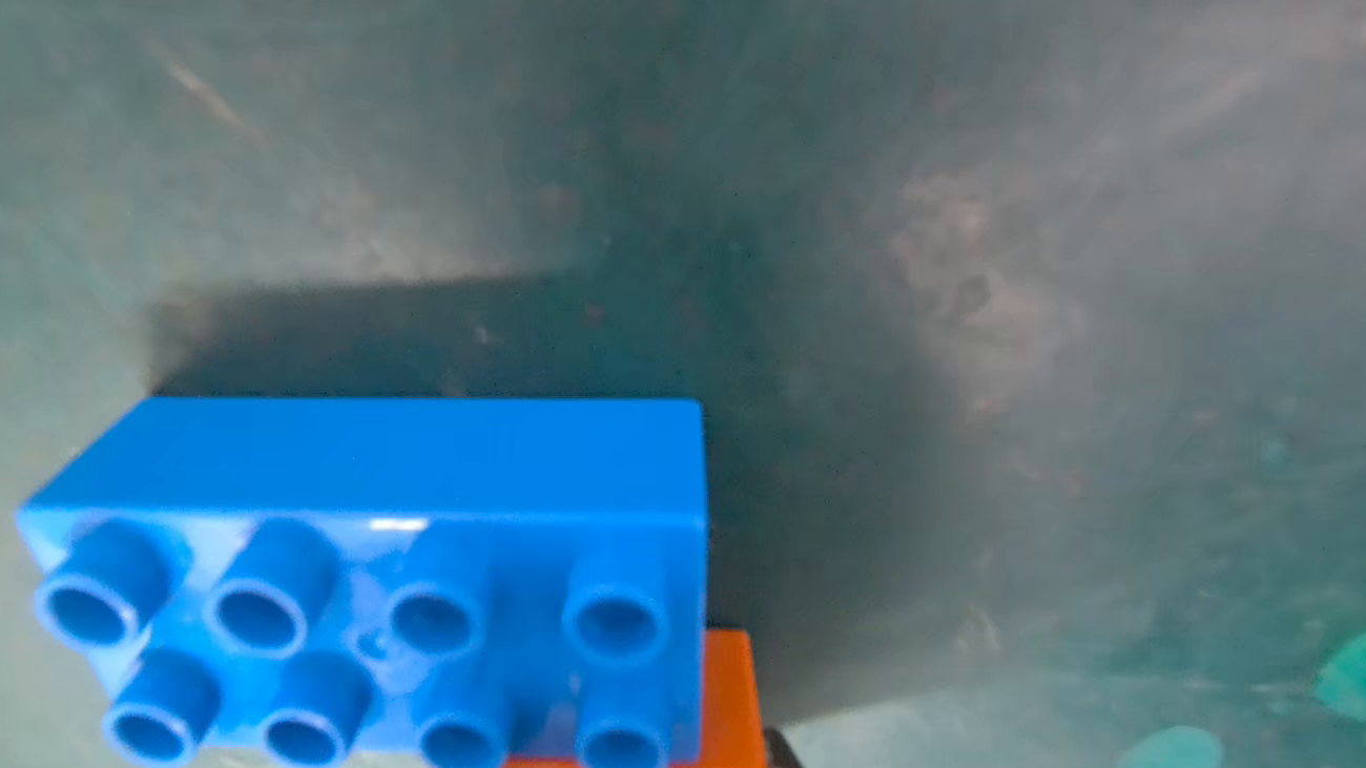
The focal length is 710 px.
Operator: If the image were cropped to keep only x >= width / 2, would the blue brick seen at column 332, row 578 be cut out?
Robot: yes
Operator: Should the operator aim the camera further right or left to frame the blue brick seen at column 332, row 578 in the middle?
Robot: left
